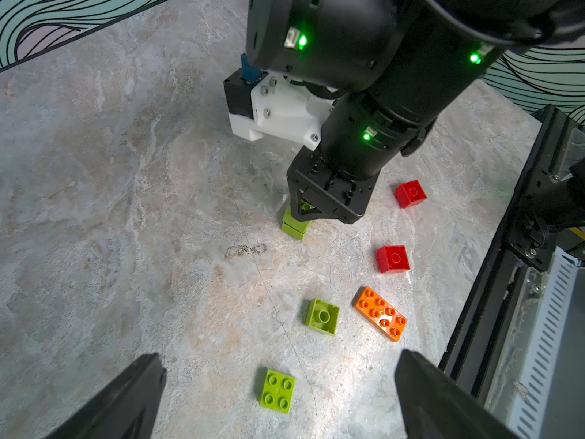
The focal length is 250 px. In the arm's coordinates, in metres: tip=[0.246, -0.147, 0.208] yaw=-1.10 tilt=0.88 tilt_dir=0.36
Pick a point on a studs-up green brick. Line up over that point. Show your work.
Studs-up green brick: at (279, 387)
Where the gripper would land: (254, 344)
Offset right in the image ≈ 0.028 m
Offset up in the image ≈ -0.040 m
Image right, in the arm's axes = (cos(yaw), sin(yaw)) = (cos(-1.10), sin(-1.10)) = (0.454, -0.891)
Image up, in the arm's axes = (-sin(yaw), cos(yaw)) = (0.891, 0.454)
Move = offset right · image right + offset up · image up = 0.028 · (0.454, -0.891) + (-0.040) · (0.891, 0.454) = (-0.023, -0.043) m
Goal = tip + move = (0.246, -0.147) + (-0.023, -0.043) = (0.223, -0.190) m
Length of the move = √((-0.023)² + (-0.043)²) = 0.049 m
Lined up already (within 0.02 m)? 0.049 ≥ 0.02, so no
